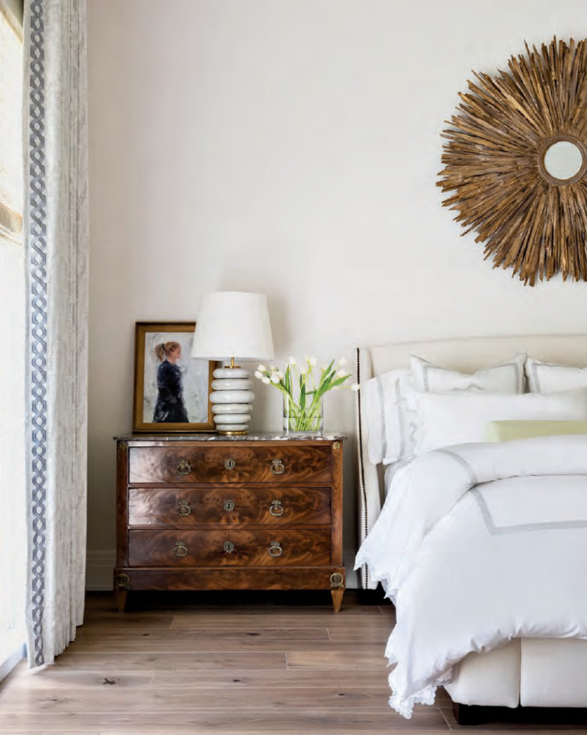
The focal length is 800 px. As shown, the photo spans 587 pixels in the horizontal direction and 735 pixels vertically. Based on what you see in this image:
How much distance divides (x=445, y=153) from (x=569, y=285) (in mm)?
860

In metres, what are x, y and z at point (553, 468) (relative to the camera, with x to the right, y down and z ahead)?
(0.75, 0.29, 2.30)

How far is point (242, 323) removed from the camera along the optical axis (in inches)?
133

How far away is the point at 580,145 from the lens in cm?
376

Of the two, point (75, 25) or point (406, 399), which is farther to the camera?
point (406, 399)

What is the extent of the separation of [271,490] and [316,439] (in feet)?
0.92

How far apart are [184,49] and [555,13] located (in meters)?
1.77

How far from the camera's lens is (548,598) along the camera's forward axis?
1.95 m

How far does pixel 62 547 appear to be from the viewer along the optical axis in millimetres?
2692

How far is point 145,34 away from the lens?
376 cm

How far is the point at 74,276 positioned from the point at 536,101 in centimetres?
232

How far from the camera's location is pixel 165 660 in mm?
2634

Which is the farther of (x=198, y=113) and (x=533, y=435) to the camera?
(x=198, y=113)

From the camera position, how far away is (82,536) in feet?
9.77

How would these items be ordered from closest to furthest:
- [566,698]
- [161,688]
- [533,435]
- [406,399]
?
1. [566,698]
2. [161,688]
3. [533,435]
4. [406,399]

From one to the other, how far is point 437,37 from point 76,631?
3.07 metres

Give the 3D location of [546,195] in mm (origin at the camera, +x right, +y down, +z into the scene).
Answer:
(1196, -815, 3776)

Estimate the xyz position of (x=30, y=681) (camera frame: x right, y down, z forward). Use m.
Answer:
(-0.81, 0.97, 2.44)

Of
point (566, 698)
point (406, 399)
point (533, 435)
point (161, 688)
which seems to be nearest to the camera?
point (566, 698)

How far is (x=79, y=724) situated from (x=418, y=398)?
180 cm

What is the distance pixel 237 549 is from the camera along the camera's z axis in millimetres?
3249

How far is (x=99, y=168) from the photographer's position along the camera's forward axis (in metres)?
3.74
